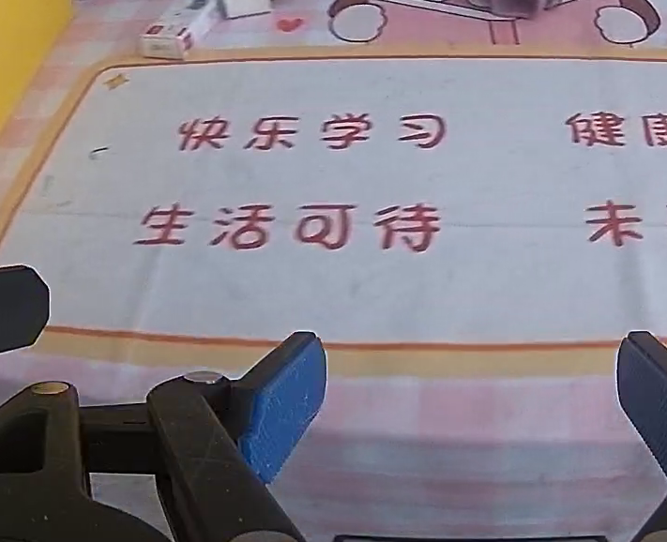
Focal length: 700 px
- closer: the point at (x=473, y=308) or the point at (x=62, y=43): the point at (x=473, y=308)
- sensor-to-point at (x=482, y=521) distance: 21.3 cm
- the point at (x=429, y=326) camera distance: 26.1 cm
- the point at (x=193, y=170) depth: 33.5 cm
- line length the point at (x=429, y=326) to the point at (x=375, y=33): 20.8 cm
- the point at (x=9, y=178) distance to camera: 34.9 cm
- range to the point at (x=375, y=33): 39.4 cm
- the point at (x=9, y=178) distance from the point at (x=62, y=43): 13.5 cm
